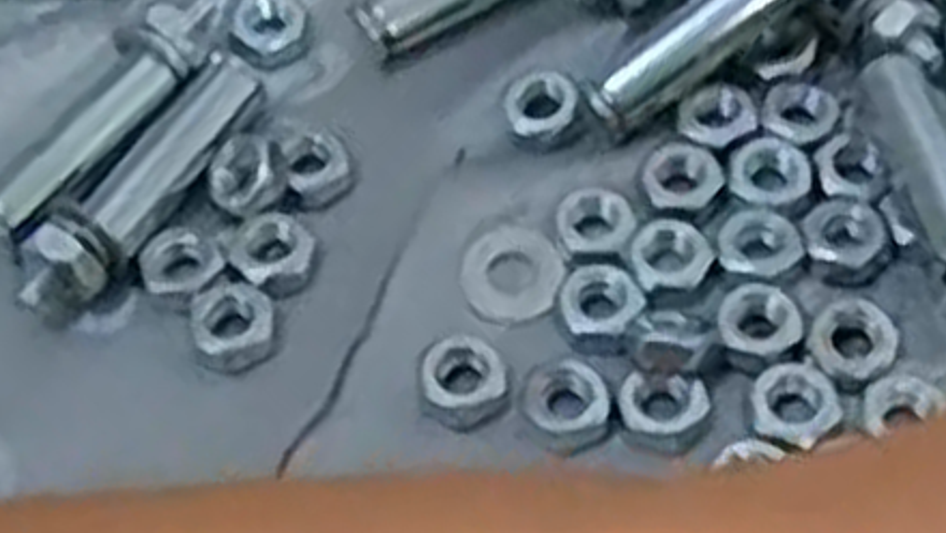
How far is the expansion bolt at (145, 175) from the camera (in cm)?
27.7
